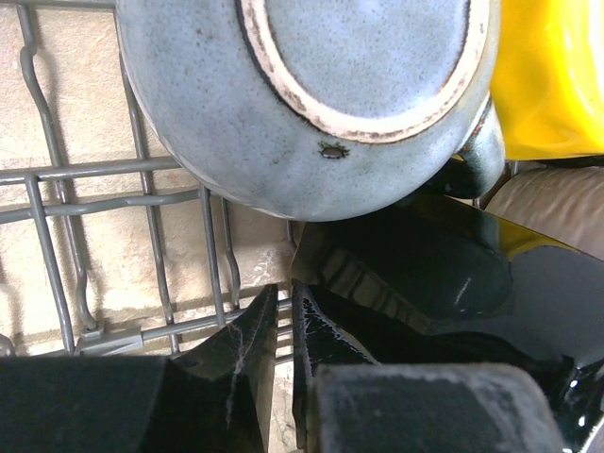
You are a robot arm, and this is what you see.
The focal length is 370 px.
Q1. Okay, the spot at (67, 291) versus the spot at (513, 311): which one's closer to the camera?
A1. the spot at (513, 311)

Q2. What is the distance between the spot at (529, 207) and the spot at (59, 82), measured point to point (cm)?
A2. 21 cm

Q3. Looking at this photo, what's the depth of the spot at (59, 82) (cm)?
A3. 13 cm

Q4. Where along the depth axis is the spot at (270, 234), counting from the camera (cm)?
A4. 17 cm

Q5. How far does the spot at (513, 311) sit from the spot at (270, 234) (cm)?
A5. 11 cm

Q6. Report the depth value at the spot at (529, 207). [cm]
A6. 19 cm

